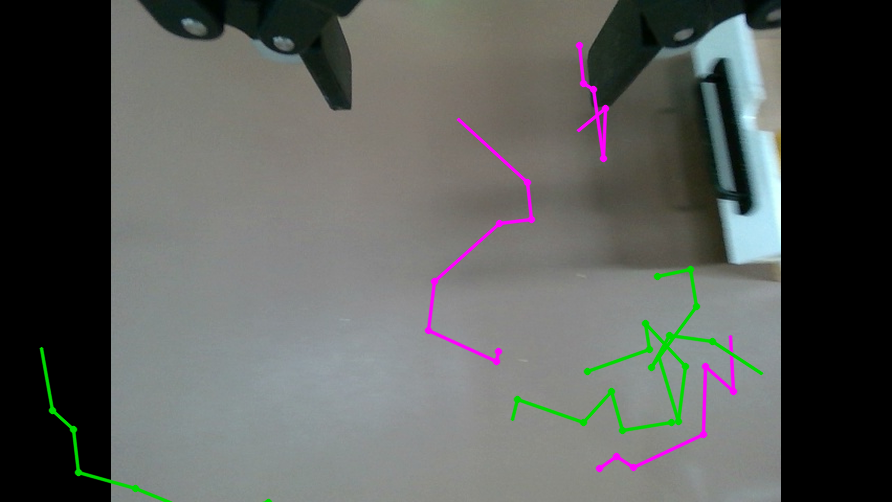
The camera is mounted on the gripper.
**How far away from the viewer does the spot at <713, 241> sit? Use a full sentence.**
Looking through the camera, the spot at <713, 241> is about 24.5 inches away.

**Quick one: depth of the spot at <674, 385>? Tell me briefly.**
The depth of the spot at <674, 385> is 22.6 inches.

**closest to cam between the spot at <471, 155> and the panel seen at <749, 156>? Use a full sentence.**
Looking at the spot at <471, 155> and the panel seen at <749, 156>, the camera sits closer to the panel seen at <749, 156>.

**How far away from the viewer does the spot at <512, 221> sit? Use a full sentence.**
The distance between the lens and the spot at <512, 221> is 23.9 inches.

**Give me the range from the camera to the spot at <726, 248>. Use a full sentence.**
The spot at <726, 248> appears at a camera distance of 24.5 inches.

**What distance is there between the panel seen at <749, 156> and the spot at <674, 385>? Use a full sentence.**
The panel seen at <749, 156> and the spot at <674, 385> are 12.7 inches apart.

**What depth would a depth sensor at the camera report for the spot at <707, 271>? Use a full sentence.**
The camera sees the spot at <707, 271> at a depth of 24.1 inches.

